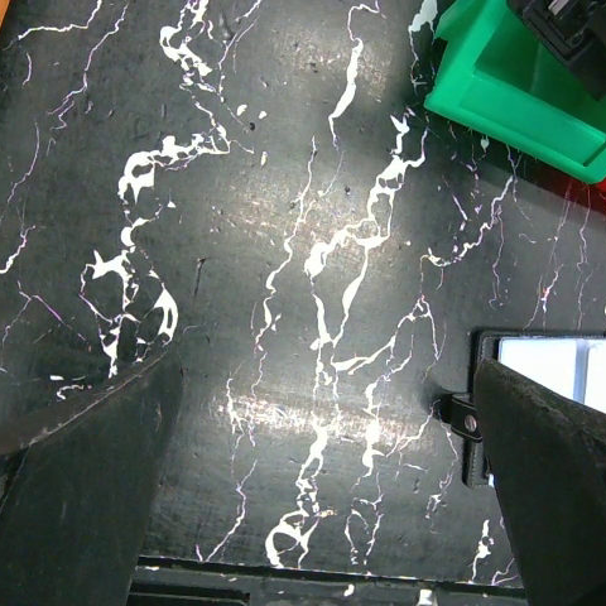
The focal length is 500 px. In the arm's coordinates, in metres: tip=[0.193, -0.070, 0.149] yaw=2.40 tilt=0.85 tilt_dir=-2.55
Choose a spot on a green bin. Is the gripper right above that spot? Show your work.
Green bin: pixel (501, 85)
Going straight down, the gripper lands at: (265, 327)
Gap right in the image ≈ 0.116 m
Gap up in the image ≈ 0.129 m
Image right, in the arm's axes = (cos(yaw), sin(yaw)) = (cos(2.40), sin(2.40)) = (-0.737, 0.675)
Image up, in the arm's axes = (-sin(yaw), cos(yaw)) = (-0.675, -0.737)
Move = gap right * image right + gap up * image up = 0.116 * (-0.737, 0.675) + 0.129 * (-0.675, -0.737) = (-0.173, -0.017) m
New position = tip + move = (0.193, -0.070) + (-0.173, -0.017) = (0.020, -0.087) m
Distance to move = sqrt((-0.173)^2 + (-0.017)^2) = 0.174 m
Lined up (within 0.02 m)? 0.174 >= 0.02, so no
